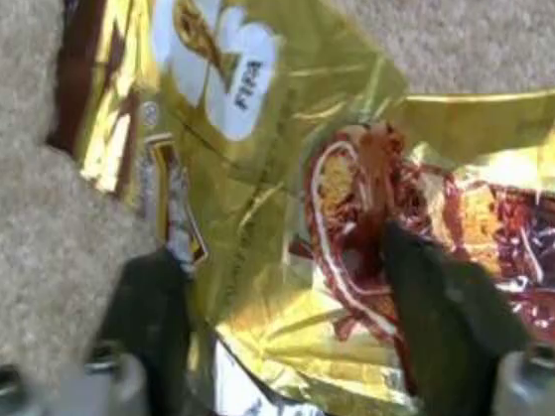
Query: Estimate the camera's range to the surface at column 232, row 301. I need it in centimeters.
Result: 10.8 cm from the camera.
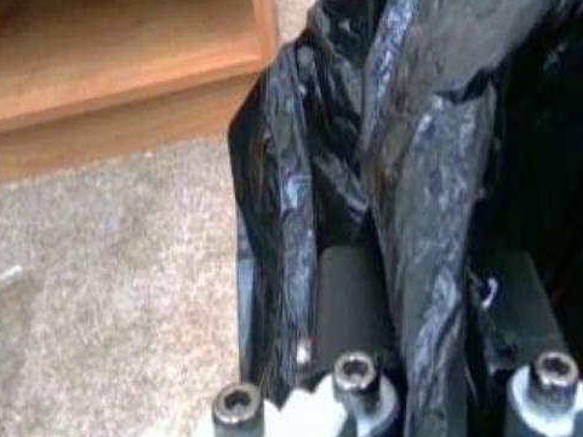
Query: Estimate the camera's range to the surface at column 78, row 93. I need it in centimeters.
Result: 69.1 cm from the camera.
